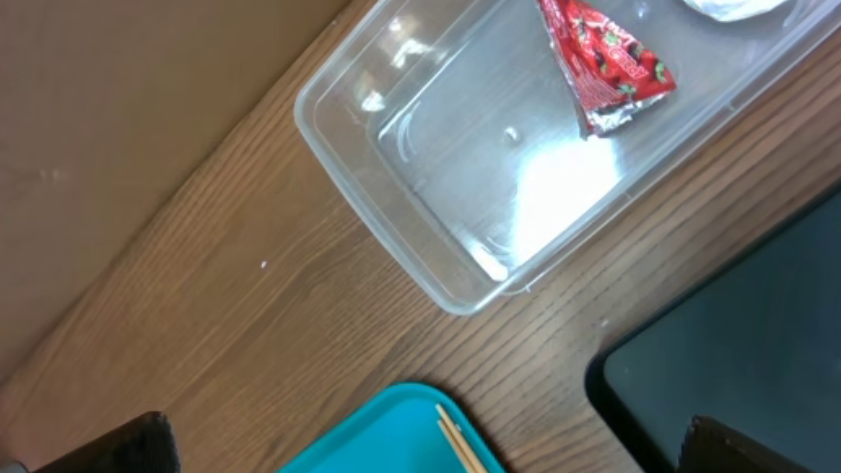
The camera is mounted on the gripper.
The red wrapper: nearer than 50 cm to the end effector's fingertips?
Yes.
